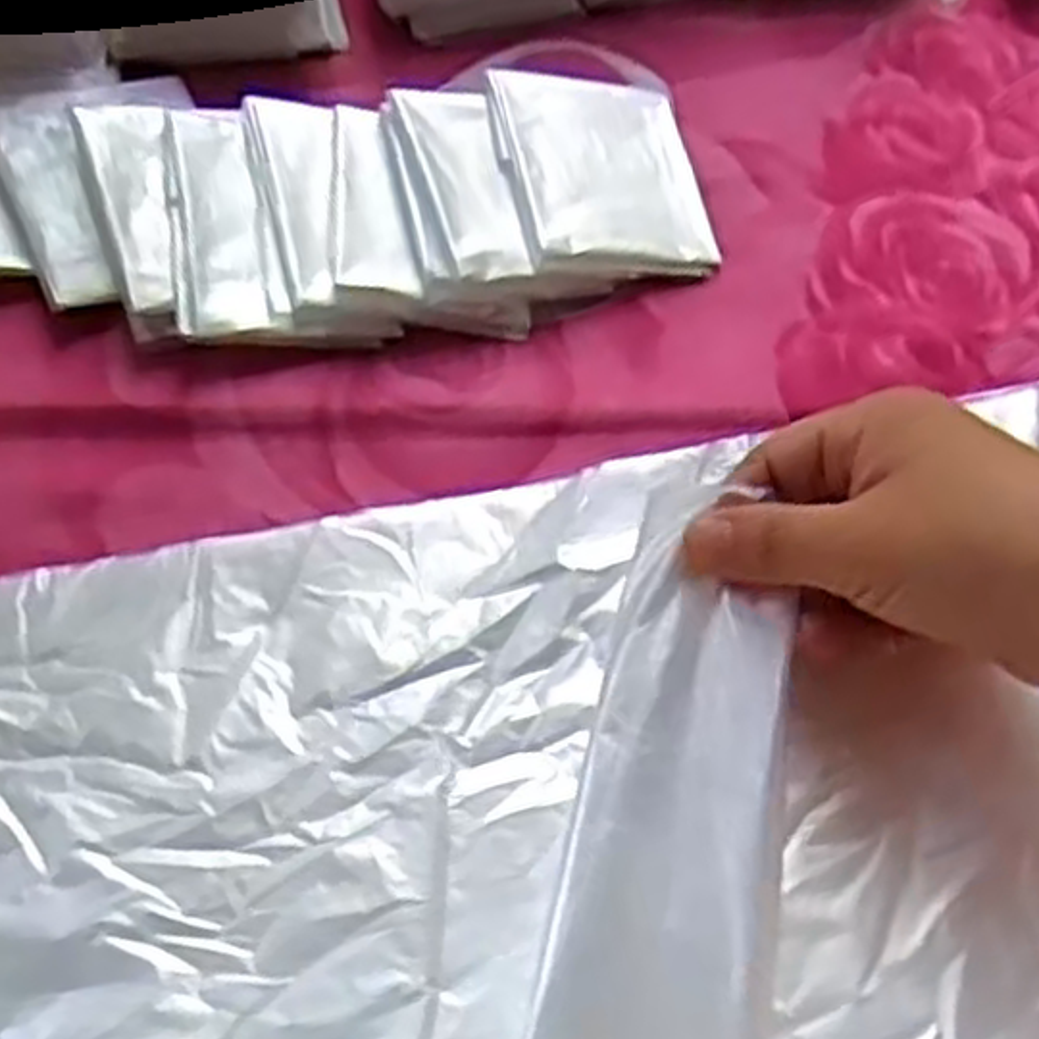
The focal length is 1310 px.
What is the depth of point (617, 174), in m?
0.43
